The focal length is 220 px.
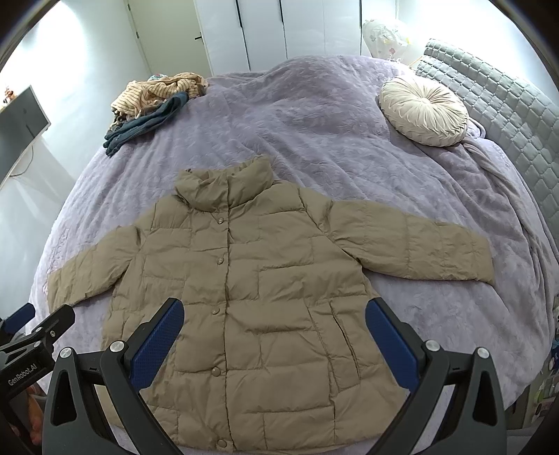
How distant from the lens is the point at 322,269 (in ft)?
1.191

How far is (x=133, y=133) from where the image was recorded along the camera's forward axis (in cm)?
70.7

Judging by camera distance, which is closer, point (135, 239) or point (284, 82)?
point (135, 239)

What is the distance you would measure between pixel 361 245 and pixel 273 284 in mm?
182

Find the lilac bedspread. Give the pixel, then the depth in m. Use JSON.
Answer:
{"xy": [297, 123], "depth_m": 0.647}

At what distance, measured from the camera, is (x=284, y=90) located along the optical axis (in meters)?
0.694

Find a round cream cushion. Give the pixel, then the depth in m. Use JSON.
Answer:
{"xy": [423, 109], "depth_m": 0.514}

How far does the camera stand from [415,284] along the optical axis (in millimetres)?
359

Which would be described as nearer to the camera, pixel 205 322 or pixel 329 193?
pixel 205 322

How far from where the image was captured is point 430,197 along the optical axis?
468 mm

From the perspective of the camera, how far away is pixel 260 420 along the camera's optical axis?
0.745ft

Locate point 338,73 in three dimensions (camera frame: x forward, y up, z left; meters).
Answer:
(0.635, 0.654, -0.253)

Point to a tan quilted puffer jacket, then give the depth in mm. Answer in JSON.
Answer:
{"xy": [262, 280], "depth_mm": 372}

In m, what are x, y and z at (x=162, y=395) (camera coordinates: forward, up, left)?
(0.252, -0.258, 0.185)

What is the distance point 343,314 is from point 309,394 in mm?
138

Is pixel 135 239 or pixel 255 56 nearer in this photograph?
pixel 135 239

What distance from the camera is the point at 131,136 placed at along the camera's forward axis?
711 mm

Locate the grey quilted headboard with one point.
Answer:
(496, 102)

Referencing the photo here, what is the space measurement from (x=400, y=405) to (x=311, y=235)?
13.81 inches

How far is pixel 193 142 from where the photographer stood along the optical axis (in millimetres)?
674

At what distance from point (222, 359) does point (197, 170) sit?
0.444 meters
